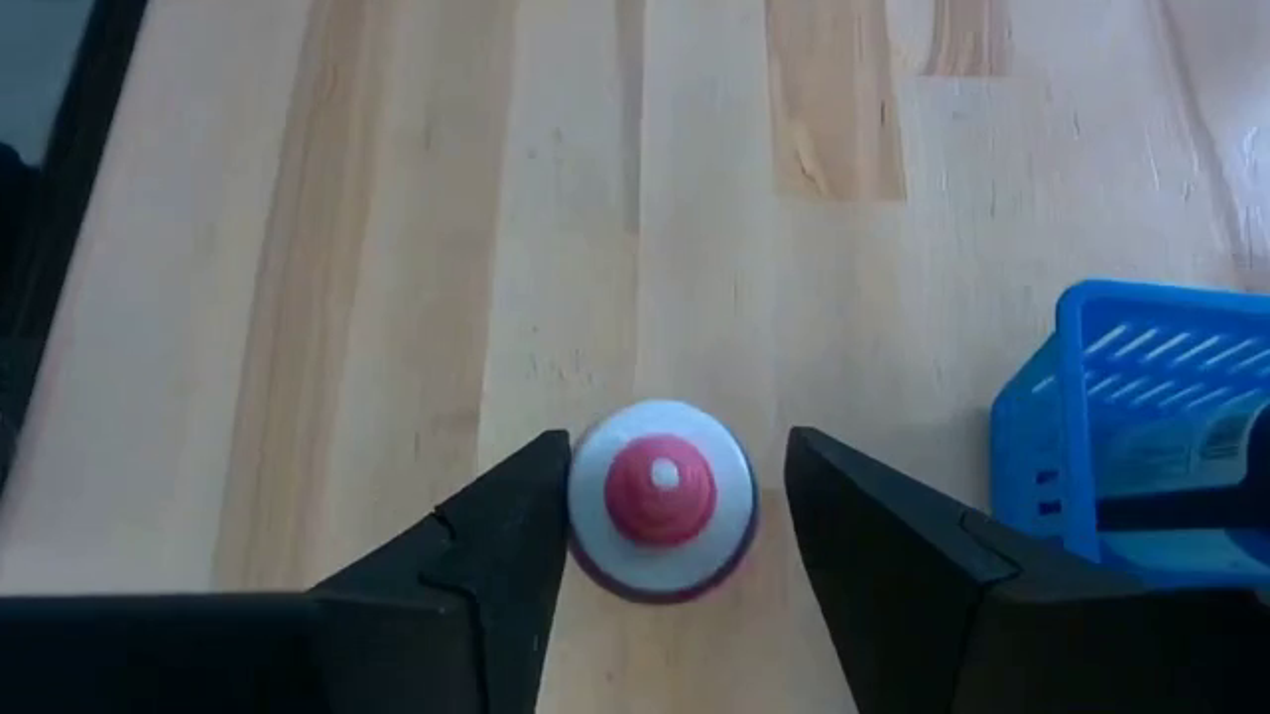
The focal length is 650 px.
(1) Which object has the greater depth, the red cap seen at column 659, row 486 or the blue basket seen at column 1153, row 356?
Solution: blue basket
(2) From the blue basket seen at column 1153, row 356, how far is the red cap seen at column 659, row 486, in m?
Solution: 0.142
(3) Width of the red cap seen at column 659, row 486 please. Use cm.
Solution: 1.5
